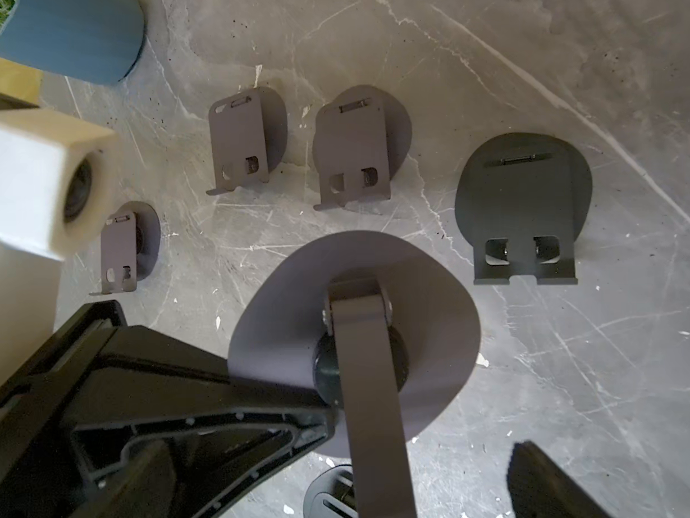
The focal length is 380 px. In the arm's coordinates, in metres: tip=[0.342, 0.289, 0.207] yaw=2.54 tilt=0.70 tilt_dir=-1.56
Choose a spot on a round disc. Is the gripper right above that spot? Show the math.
Round disc: at (446, 363)
Going straight down, the gripper lands at: (455, 349)
Gap right in the picture ≈ 0.021 m (as if seen from straight overhead; perspective puts the point's pixel left of the landing spot)
Gap up in the picture ≈ 0.018 m (as if seen from straight overhead; perspective puts the point's pixel below the landing spot)
Picture right, in the arm's axes = (cos(yaw), sin(yaw)) = (cos(2.54), sin(2.54)) = (-0.824, 0.566)
Picture up, in the arm's axes = (-sin(yaw), cos(yaw)) = (-0.566, -0.824)
Move = gap right × picture right + gap up × picture up = 0.021 × (-0.824, 0.566) + 0.018 × (-0.566, -0.824) = (-0.027, -0.003) m
Goal = tip + move = (0.342, 0.289) + (-0.027, -0.003) = (0.315, 0.286) m
Distance to move = √((-0.027)² + (-0.003)²) = 0.027 m
Lined up (within 0.02 m)? 0.027 ≥ 0.02, so no
